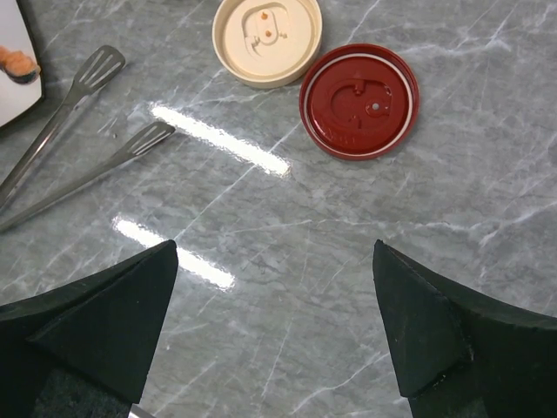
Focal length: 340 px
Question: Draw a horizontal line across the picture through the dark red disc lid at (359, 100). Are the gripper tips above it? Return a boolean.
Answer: False

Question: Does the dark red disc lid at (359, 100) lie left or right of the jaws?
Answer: Right

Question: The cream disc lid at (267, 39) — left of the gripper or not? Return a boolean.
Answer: True

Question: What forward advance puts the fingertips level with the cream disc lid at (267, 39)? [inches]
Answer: About 11.6 inches

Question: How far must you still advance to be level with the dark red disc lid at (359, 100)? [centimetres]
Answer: About 23.0 centimetres

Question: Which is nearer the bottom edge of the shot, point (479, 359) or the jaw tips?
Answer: Point (479, 359)

